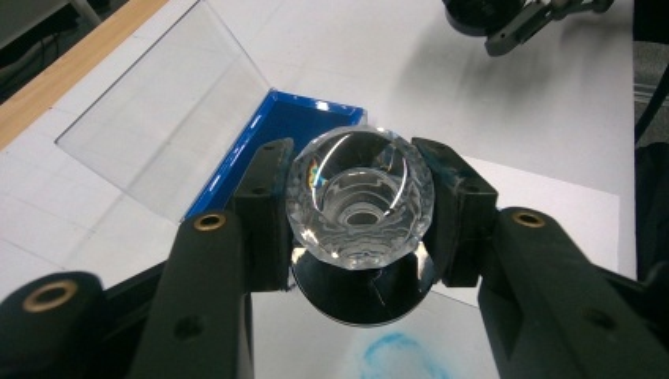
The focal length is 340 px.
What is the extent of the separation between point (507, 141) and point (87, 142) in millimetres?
273

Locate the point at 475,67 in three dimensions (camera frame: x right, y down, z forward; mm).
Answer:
(125, -107, 298)

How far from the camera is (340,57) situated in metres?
0.33

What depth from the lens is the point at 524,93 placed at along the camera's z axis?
0.28 metres

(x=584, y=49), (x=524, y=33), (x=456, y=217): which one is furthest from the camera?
(x=584, y=49)

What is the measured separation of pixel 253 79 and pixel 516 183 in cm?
21.6

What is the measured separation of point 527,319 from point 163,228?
0.25 m

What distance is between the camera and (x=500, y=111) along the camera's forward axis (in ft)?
0.88

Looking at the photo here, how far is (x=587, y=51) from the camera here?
293mm

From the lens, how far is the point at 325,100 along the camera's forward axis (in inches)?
11.69

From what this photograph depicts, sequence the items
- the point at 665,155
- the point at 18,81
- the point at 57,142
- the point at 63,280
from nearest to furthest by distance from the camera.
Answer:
the point at 63,280 < the point at 57,142 < the point at 665,155 < the point at 18,81

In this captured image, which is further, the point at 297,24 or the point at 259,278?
the point at 297,24

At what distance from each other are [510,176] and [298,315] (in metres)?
0.17

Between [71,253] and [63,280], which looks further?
[71,253]

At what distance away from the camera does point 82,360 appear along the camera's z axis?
5.5 cm

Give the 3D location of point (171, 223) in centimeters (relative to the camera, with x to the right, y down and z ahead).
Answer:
(-11.9, 2.5, 25.0)

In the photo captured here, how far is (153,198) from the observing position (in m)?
0.22

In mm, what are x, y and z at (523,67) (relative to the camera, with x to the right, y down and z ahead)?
(163, -105, 291)

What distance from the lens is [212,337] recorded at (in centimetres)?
5.0

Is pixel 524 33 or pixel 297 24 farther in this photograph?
pixel 297 24

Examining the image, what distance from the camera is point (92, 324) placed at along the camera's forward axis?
5.7cm

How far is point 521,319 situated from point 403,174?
4.8 cm
